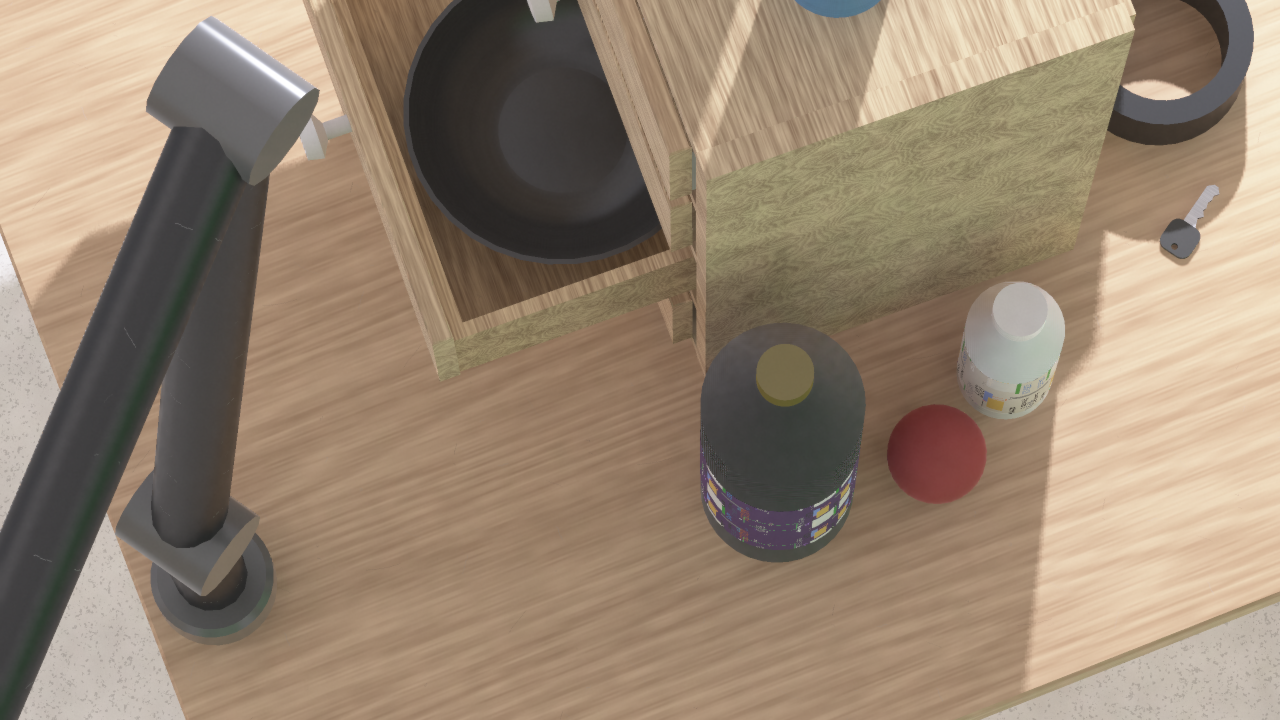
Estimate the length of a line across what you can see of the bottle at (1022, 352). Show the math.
Actual span ~ 5.4 cm
Endpoints: (962, 338), (1057, 361)
Apparent span = sqrt((1057 - 962)**2 + (361 - 338)**2) = 98 px
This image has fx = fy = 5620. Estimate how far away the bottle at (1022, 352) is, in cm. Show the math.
Distance = focal length * actual span / apparent span = 5620 * 5.4 / 98 = 309.7 cm
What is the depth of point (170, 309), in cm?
250.3
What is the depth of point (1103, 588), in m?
3.199
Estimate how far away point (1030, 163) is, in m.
2.988
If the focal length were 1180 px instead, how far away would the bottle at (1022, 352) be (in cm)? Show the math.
Distance = focal length * actual span / apparent span = 1180 * 5.4 / 98 = 65.0 cm
